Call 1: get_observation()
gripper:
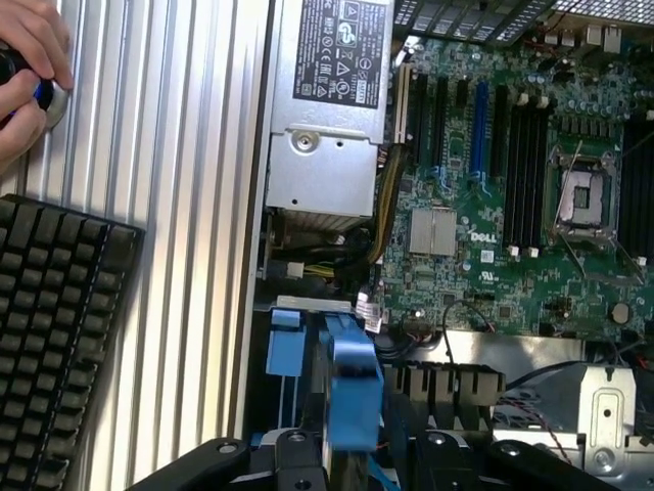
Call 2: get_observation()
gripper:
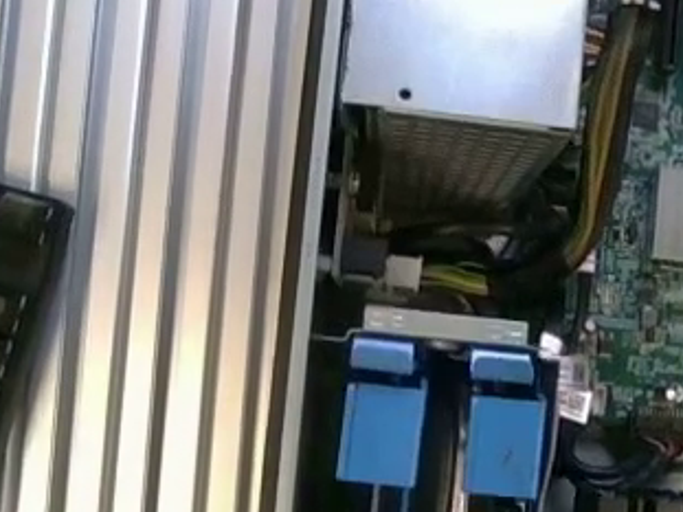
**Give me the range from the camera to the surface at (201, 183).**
39.7 centimetres.

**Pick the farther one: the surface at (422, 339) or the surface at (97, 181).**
The surface at (97, 181).

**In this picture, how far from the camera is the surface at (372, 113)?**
23.2 centimetres.

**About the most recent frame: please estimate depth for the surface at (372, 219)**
26.9 centimetres.

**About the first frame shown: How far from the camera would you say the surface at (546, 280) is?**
39.2 centimetres.

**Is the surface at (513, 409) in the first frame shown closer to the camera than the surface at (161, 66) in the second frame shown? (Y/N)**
Y.

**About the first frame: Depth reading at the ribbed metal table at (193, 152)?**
38.9 centimetres.

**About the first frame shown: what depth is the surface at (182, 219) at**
38.6 centimetres.

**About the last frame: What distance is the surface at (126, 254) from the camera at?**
39.5 centimetres.

